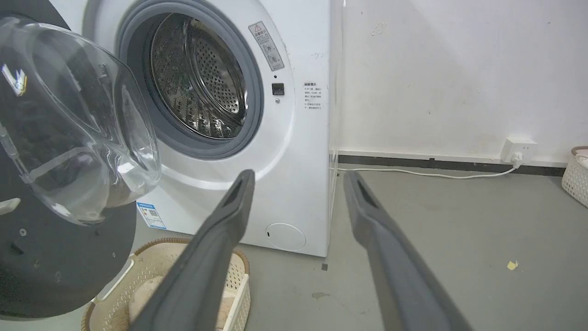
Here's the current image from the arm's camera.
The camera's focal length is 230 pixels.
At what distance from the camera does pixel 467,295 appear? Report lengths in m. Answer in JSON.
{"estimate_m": 0.522}
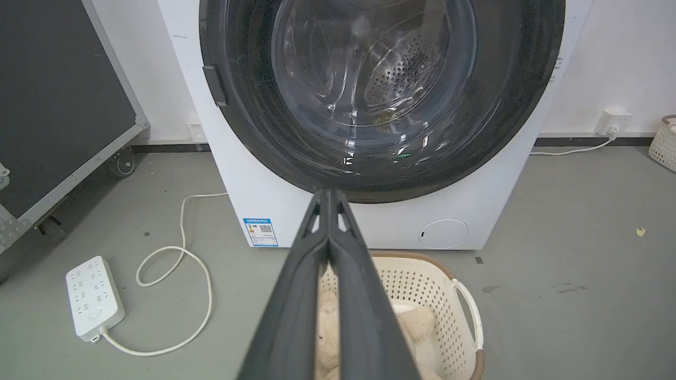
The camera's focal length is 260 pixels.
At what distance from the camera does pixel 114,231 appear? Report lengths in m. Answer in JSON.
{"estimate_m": 0.820}
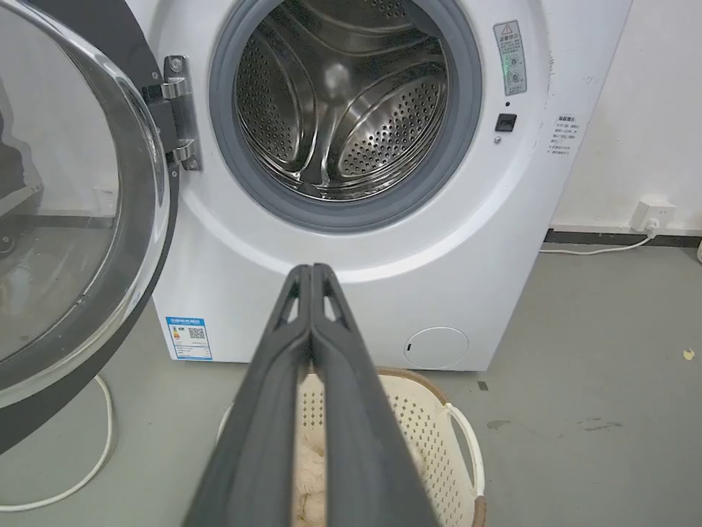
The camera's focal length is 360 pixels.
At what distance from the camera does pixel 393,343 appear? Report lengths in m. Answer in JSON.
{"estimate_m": 0.648}
